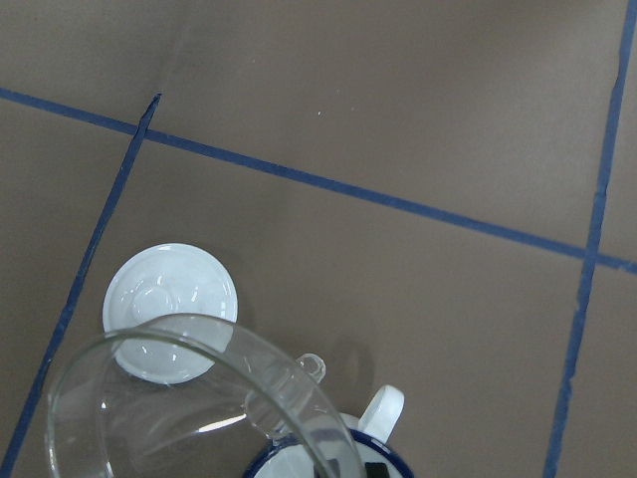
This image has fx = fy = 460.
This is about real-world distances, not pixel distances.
Now find how far point (117, 20) is from point (106, 142). No need to be exact. Don't use digits. One hundred twenty-five millimetres.
Does point (117, 20) sit beyond the 1000 millimetres mark from the camera? Answer yes or no. No.
Which one's further back, point (14, 132) or point (490, 370)? Point (14, 132).
Determine the distance from point (14, 132) to point (7, 30). No need to be exact. Don't use digits. One hundred nine millimetres.
